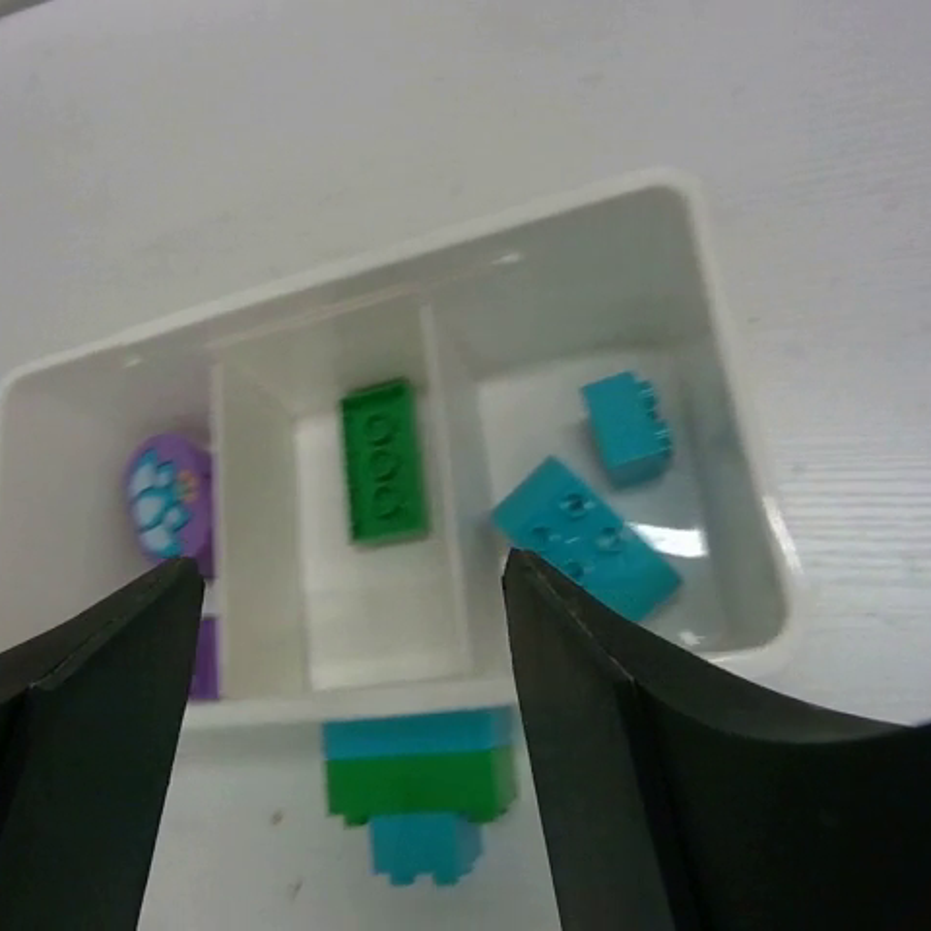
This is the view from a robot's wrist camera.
[request] Is the straight-line separation between the white tray at (501, 311) and the gripper's fingertips more than 12 centimeters? (Y/N)
[reply] Y
[request] The location of the white tray at (501, 311): how do I move the small green plastic brick at (377, 416) there, using the camera's left/right, up/down and forward/back?
[reply] 4.4 centimeters to the right; 3.4 centimeters up; 4.7 centimeters back
